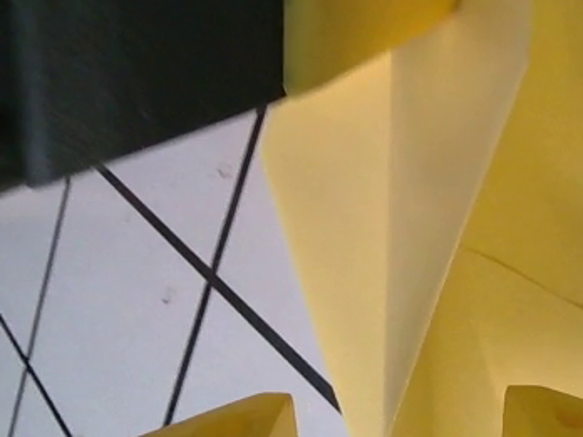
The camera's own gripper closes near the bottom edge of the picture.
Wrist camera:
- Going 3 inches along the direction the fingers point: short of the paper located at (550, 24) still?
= no
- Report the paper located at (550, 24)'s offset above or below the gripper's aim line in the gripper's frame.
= up by 1.7 inches
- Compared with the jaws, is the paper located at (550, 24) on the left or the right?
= right
